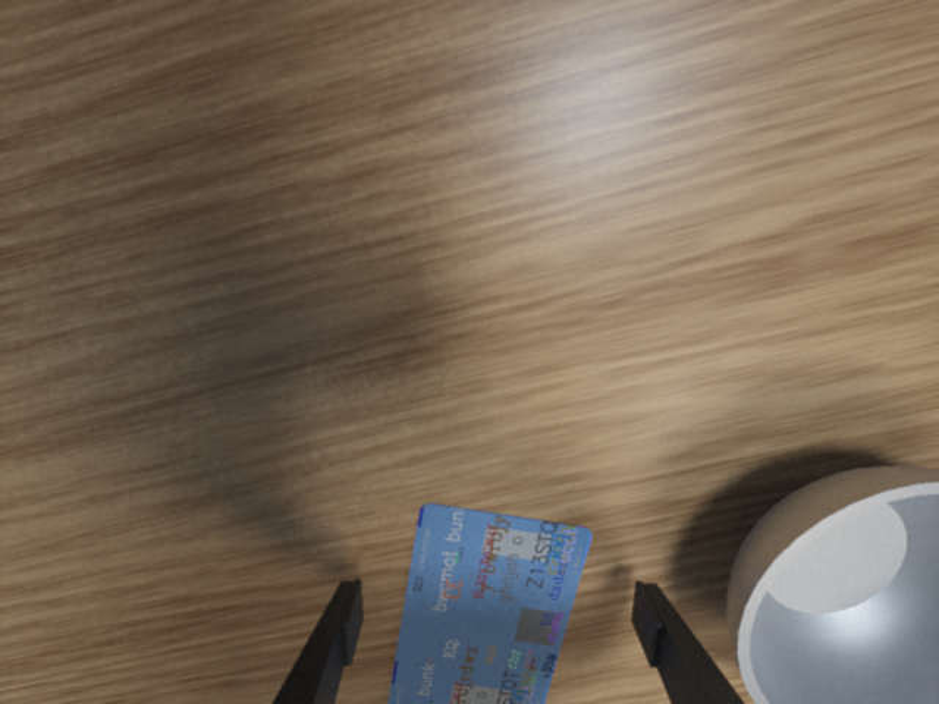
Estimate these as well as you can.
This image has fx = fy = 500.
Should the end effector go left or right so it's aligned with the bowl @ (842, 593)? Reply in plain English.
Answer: I'm going with right.
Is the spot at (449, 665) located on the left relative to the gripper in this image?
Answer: yes
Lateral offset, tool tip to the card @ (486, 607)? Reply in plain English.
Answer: Roughly 0.3 cm to the left.
